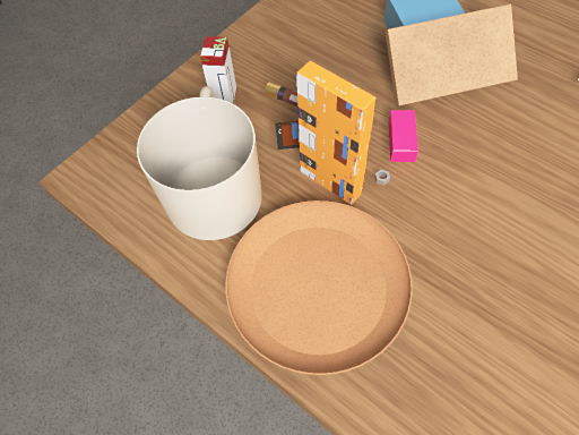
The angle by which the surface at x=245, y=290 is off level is 26 degrees.
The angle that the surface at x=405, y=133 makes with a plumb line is 90 degrees.
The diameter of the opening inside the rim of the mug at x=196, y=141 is 96 millimetres.
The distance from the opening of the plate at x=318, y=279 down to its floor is 16 millimetres.
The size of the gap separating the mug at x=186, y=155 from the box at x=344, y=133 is 40 millimetres.
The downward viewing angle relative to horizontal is 60 degrees.
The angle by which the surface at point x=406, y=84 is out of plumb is 46 degrees.
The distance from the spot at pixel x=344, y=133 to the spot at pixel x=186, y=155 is 173 millimetres.
